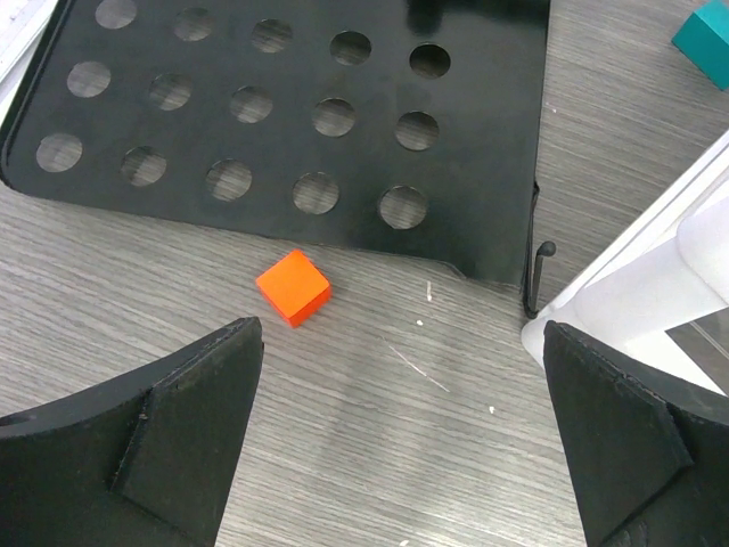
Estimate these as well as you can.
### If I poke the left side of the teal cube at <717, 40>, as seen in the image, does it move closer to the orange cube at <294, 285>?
no

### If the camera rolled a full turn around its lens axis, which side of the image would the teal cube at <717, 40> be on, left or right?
right

